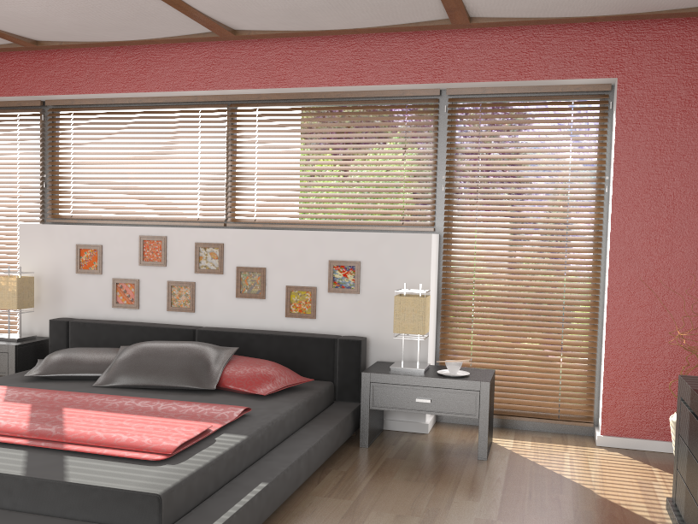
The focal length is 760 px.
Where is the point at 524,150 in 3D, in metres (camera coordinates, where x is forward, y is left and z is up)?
(4.64, -1.06, 0.67)

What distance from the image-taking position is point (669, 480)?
3.79 metres

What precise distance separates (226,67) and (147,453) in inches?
113

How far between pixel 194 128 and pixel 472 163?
6.23 ft

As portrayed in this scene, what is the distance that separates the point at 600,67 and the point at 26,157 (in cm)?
400

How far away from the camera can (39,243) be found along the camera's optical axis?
5214mm

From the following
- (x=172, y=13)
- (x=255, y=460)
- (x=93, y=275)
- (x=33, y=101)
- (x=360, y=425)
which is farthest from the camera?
(x=33, y=101)

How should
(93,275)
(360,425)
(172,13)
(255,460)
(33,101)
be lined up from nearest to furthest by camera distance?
(255,460) → (172,13) → (360,425) → (93,275) → (33,101)

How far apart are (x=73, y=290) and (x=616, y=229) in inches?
139

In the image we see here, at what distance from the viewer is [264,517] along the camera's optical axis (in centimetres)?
293

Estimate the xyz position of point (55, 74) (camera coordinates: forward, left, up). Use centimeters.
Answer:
(526, 205, 130)

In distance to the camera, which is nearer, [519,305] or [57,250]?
[519,305]

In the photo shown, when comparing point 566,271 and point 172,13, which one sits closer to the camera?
point 172,13

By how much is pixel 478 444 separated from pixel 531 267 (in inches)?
44.1

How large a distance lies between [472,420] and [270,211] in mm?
1894

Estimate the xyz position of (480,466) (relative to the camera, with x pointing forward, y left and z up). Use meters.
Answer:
(3.93, -0.68, -1.06)

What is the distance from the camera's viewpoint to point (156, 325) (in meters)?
4.82

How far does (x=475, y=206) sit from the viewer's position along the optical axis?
4.74 m

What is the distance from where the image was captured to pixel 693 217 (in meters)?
4.25

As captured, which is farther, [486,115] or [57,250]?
[57,250]

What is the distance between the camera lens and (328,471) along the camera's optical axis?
3.76 metres

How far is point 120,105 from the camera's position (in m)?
5.37

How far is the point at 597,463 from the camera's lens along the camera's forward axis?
4.04 metres
